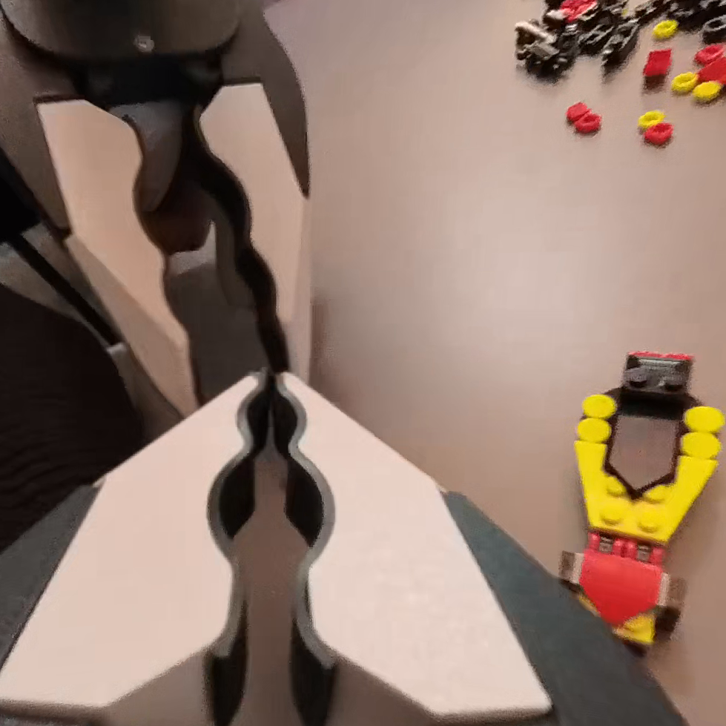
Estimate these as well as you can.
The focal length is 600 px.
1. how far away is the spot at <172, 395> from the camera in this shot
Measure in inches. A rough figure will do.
Around 6 in.
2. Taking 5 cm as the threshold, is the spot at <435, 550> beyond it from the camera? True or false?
True
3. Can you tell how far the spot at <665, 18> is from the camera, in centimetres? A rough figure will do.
30 cm, roughly.
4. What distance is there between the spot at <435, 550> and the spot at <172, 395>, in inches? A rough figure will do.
Around 4 in, point to point.
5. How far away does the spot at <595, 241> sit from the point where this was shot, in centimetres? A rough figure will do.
Maybe 23 cm.
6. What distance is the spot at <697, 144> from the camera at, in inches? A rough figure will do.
10 in.
